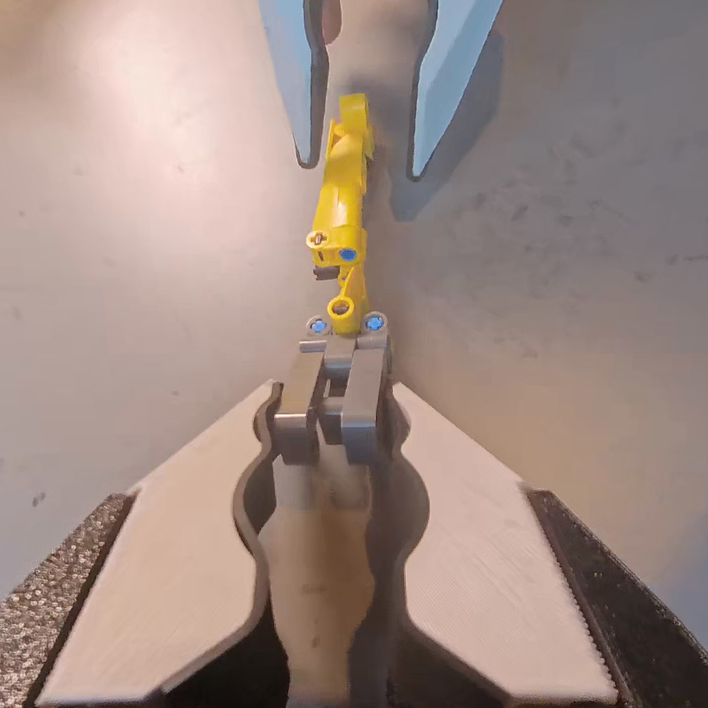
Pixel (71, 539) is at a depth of 8.0 cm.
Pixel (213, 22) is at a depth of 24.3 cm.
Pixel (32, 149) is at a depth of 22.7 cm.
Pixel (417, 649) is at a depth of 6.5 cm.
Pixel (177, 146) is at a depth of 21.6 cm.
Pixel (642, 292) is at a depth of 16.4 cm.
